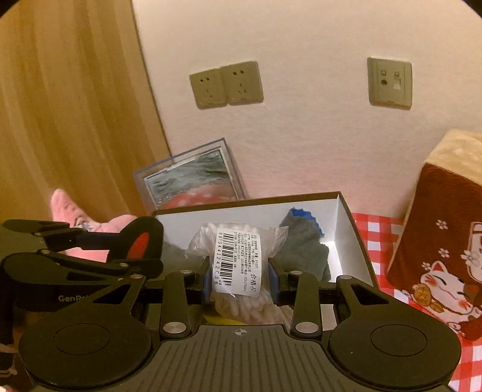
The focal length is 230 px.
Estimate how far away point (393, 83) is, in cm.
28.1
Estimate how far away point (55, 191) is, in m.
0.33
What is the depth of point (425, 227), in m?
0.22
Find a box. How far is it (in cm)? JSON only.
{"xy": [348, 256], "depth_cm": 31.4}
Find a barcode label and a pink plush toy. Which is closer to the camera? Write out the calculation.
Barcode label: pixel (236, 261), depth ≈ 12.3 cm
Pink plush toy: pixel (64, 210), depth ≈ 33.0 cm
Depths: 12.3 < 33.0
Closer to the camera: barcode label
